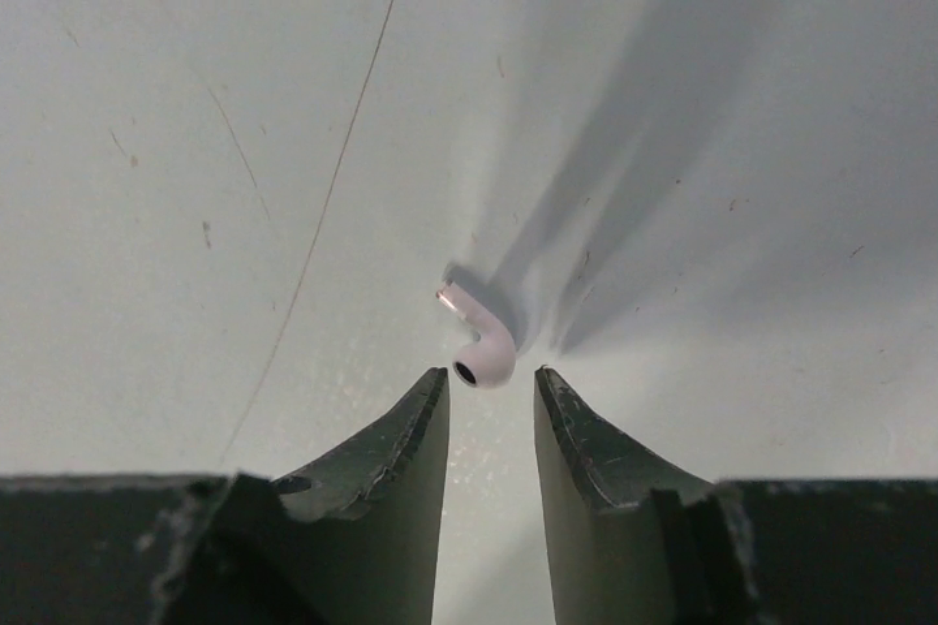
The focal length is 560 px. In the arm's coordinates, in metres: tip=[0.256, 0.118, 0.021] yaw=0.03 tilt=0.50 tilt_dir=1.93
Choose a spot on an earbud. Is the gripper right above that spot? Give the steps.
Earbud: pixel (486, 357)
Where the gripper would land: (495, 367)
Gap right in the picture ≈ -0.003 m
Gap up in the picture ≈ 0.003 m
Picture right, in the arm's axes = (cos(yaw), sin(yaw)) = (cos(0.03), sin(0.03)) = (1.000, 0.030)
Picture up, in the arm's axes = (-sin(yaw), cos(yaw)) = (-0.030, 1.000)
Move = gap right × picture right + gap up × picture up = -0.003 × (1.000, 0.030) + 0.003 × (-0.030, 1.000) = (-0.003, 0.003) m
Goal = tip + move = (0.256, 0.118) + (-0.003, 0.003) = (0.253, 0.121) m
Distance to move = √((-0.003)² + 0.003²) = 0.004 m
Lined up (within 0.02 m)? 0.004 < 0.02, so yes
